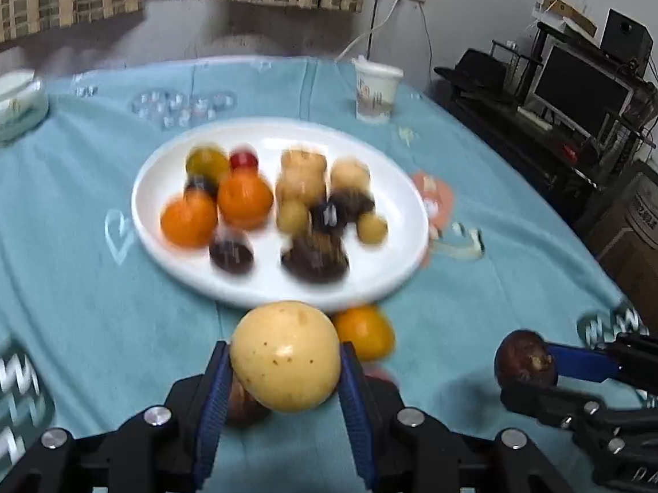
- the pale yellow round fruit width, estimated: 3.4 cm
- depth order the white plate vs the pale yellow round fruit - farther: the white plate
